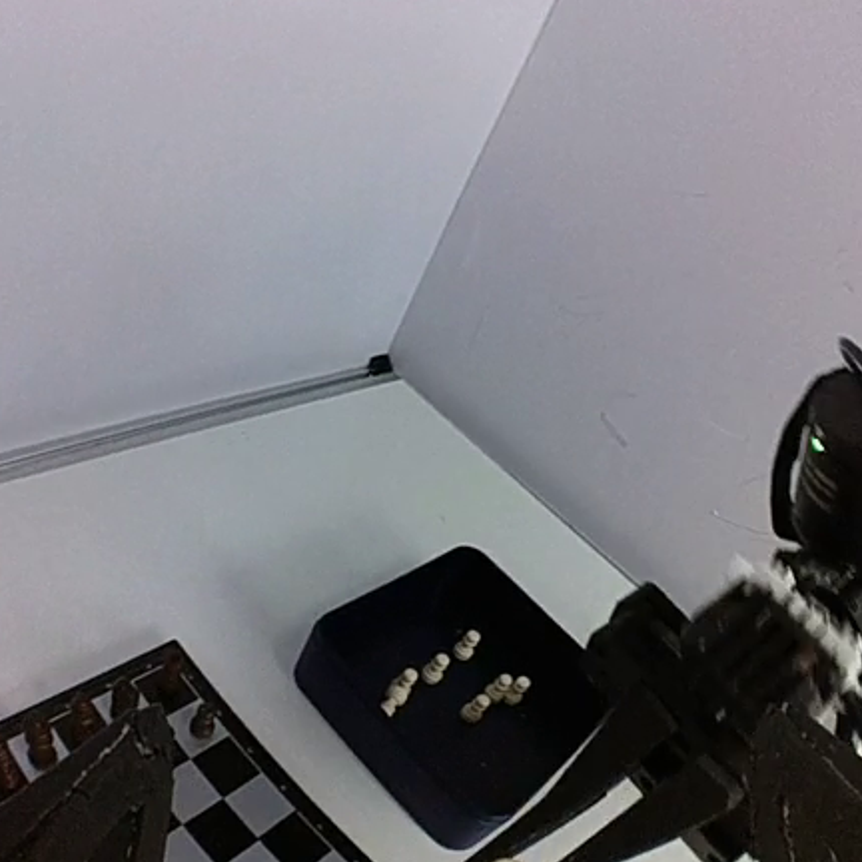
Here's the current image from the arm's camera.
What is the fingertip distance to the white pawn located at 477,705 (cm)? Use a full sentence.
Measured at the fingertips, my distance to the white pawn located at 477,705 is 41.6 centimeters.
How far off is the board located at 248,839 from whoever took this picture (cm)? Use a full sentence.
The range from the camera to the board is 32.6 centimeters.
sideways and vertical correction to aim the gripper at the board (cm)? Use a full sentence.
In the plane normal to the approach direction, the tool must move to align with the board by 12.4 centimeters to the left and 27.7 centimeters down.
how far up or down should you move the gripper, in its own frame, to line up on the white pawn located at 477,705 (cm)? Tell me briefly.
Move the gripper 31.4 centimeters down.
